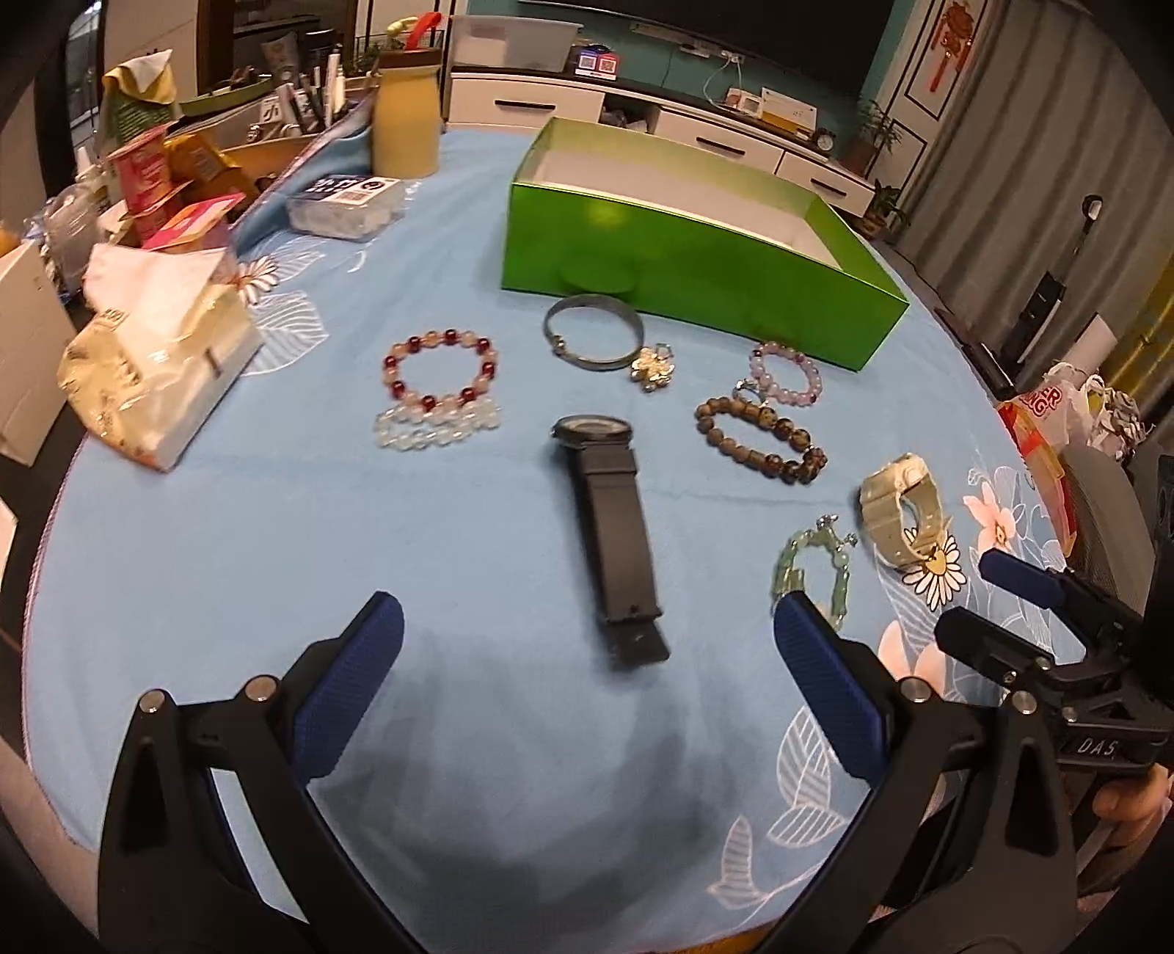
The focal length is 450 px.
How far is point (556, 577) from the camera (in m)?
0.169
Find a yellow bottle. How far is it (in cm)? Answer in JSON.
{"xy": [405, 124], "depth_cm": 30.3}
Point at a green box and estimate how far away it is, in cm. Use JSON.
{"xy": [666, 227], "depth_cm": 22.4}
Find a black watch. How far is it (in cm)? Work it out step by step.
Location: (596, 442)
Opposite edges: (584, 547), (646, 531)
Size in the image = √((646 - 584)² + (547 - 531)²) = 64 px
True size ≈ 2.4 cm
Depth = focal length · true size / size in the image = 450 · 2.4 / 64 = 16.9 cm
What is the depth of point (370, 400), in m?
0.197
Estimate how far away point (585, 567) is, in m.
0.174
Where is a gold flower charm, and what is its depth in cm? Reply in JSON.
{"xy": [654, 365], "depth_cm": 23.2}
